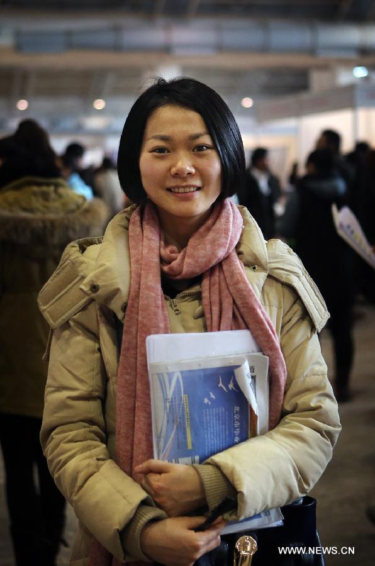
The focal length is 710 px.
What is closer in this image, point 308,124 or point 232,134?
point 232,134

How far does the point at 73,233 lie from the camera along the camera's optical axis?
8.84 feet

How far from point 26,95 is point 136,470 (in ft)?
68.1

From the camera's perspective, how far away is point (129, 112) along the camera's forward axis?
154 cm

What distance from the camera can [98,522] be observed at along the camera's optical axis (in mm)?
1354

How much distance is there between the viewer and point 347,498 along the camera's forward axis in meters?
3.54

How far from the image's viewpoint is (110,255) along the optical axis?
1.47 m

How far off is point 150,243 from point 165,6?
9.32 meters

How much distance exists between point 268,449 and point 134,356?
320mm

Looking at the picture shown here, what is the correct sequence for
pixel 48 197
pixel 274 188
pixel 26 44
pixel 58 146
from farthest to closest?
pixel 58 146 → pixel 26 44 → pixel 274 188 → pixel 48 197

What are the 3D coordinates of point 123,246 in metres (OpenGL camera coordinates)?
(-0.14, 0.08, -1.51)

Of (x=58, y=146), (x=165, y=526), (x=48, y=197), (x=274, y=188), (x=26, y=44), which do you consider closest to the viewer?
(x=165, y=526)

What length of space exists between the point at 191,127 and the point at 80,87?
64.3 feet

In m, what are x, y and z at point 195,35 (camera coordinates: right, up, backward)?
(0.11, 3.55, -10.14)

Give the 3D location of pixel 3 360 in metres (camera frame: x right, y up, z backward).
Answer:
(-0.70, -0.30, -2.70)

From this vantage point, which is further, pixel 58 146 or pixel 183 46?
pixel 58 146

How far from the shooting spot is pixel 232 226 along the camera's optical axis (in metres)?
1.52

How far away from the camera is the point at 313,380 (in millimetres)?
1475

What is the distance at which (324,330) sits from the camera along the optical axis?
7.12m

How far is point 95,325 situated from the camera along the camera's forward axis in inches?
58.4

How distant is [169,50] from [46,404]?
9383 millimetres

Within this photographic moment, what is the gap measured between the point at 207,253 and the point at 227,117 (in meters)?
0.29
